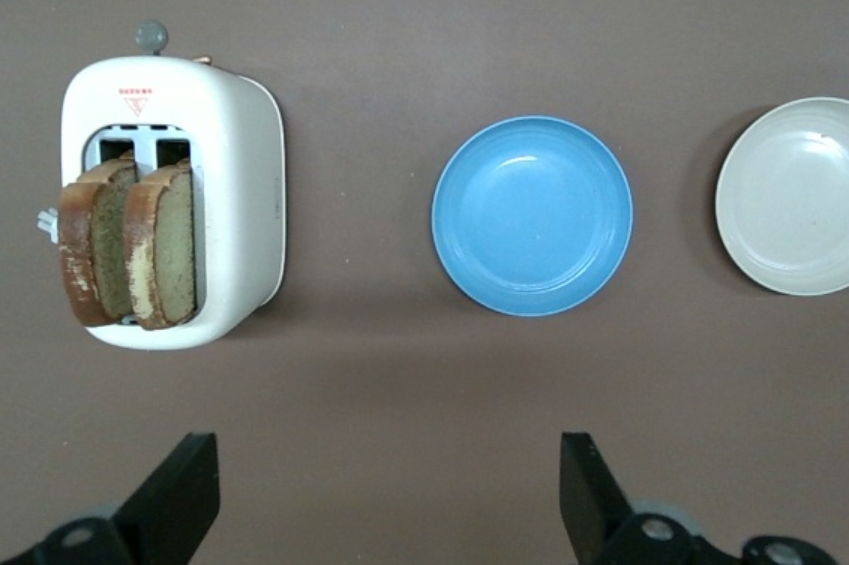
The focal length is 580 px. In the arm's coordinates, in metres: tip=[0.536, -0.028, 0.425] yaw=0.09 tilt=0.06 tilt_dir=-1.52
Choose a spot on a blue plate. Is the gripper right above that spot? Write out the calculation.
Blue plate: at (531, 203)
Spot straight below the gripper: (419, 223)
Error right in the picture ≈ 0.114 m
Error up in the picture ≈ 0.019 m
Picture right, in the arm's axes = (cos(yaw), sin(yaw)) = (cos(0.09), sin(0.09)) = (0.996, 0.090)
Picture up, in the arm's axes = (-sin(yaw), cos(yaw)) = (-0.090, 0.996)
Move = error right × picture right + error up × picture up = 0.114 × (0.996, 0.090) + 0.019 × (-0.090, 0.996) = (0.112, 0.029) m
Target = tip + move = (0.536, -0.028) + (0.112, 0.029) = (0.648, 0.001) m
Distance to move = √(0.112² + 0.029²) = 0.116 m
Lined up (within 0.02 m)? 0.116 ≥ 0.02, so no
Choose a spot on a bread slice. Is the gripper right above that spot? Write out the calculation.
Bread slice: at (158, 225)
Spot straight below the gripper: (419, 223)
Error right in the picture ≈ -0.162 m
Error up in the picture ≈ 0.035 m
Picture right, in the arm's axes = (cos(yaw), sin(yaw)) = (cos(0.09), sin(0.09)) = (0.996, 0.090)
Picture up, in the arm's axes = (-sin(yaw), cos(yaw)) = (-0.090, 0.996)
Move = error right × picture right + error up × picture up = -0.162 × (0.996, 0.090) + 0.035 × (-0.090, 0.996) = (-0.165, 0.020) m
Target = tip + move = (0.536, -0.028) + (-0.165, 0.020) = (0.371, -0.008) m
Distance to move = √((-0.165)² + 0.020²) = 0.166 m
Lined up (within 0.02 m)? 0.166 ≥ 0.02, so no
